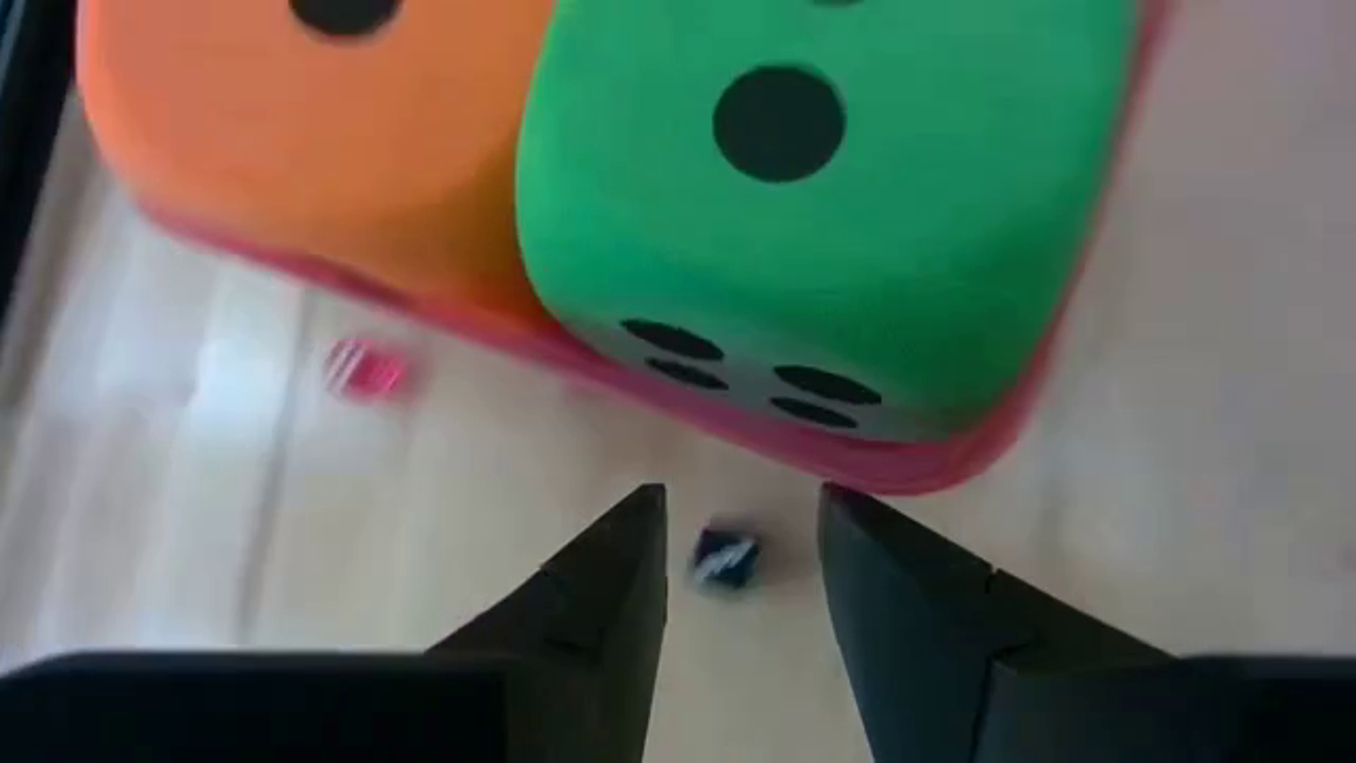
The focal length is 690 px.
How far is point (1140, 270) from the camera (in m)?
0.151
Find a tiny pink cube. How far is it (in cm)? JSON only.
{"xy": [365, 376], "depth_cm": 19.9}
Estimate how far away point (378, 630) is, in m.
0.187
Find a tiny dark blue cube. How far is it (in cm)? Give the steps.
Location: (725, 556)
Opposite edges: (694, 554), (755, 561)
Apparent span = sqrt((755 - 694)**2 + (561 - 554)**2) = 61 px
Actual span ~ 1.5 cm
Depth = focal length * actual span / apparent span = 690 * 1.5 / 61 = 17.0 cm
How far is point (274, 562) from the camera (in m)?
0.200
